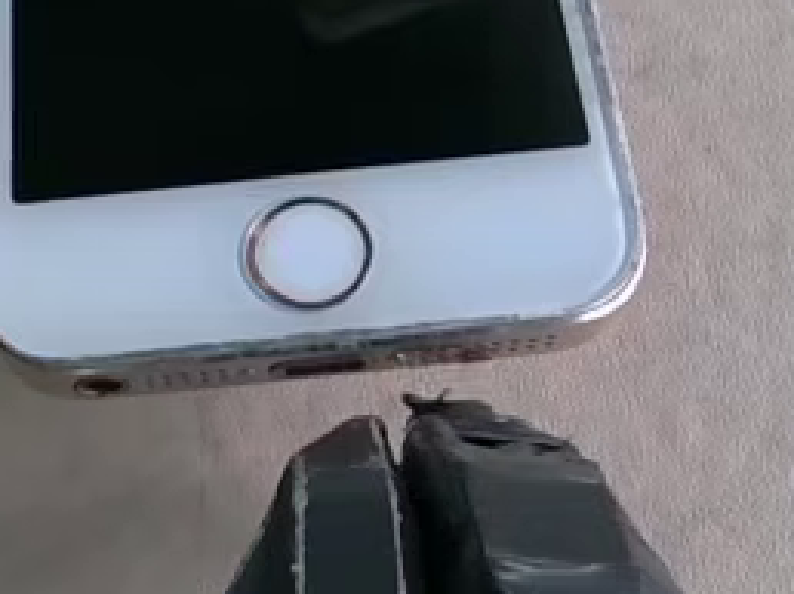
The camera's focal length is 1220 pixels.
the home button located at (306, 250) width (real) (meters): 0.011
